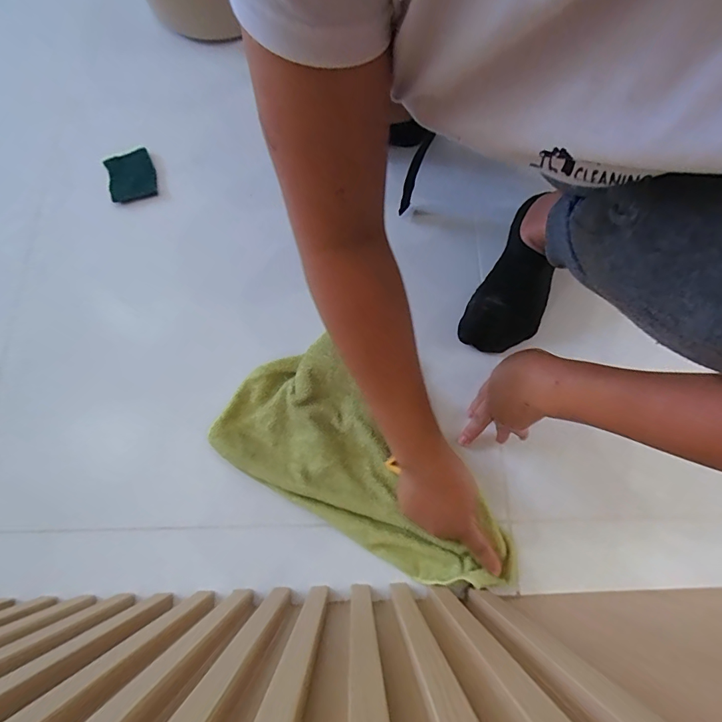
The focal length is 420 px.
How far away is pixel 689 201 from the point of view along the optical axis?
7.81 inches

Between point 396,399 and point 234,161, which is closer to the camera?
point 396,399

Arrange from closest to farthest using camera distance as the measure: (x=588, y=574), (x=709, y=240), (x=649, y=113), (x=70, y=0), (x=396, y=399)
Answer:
(x=649, y=113) < (x=709, y=240) < (x=396, y=399) < (x=588, y=574) < (x=70, y=0)

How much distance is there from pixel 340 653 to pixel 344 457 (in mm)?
202

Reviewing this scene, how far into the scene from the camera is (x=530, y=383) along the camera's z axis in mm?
350

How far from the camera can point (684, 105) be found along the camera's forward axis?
0.528ft

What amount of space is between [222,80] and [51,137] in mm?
271

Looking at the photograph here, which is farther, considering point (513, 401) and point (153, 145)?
point (153, 145)

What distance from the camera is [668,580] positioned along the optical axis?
0.448 m

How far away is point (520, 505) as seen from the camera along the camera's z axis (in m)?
0.471

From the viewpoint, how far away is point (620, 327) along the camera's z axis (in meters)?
0.502

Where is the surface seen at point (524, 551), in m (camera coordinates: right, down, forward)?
(0.178, 0.207, 0.452)

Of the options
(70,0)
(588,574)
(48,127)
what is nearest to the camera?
(588,574)

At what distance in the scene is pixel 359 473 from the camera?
464 mm

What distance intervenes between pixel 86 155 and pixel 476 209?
2.118 ft

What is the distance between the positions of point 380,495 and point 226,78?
2.106 ft

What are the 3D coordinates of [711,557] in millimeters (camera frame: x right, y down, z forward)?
(387, 217, 458)

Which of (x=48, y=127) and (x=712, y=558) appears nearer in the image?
(x=712, y=558)

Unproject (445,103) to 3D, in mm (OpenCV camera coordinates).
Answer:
(48, -145, 234)

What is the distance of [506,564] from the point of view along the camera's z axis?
0.438 metres

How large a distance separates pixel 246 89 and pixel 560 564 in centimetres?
77.4

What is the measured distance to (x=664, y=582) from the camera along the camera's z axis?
1.468 feet

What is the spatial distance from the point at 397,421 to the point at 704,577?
39.9 centimetres
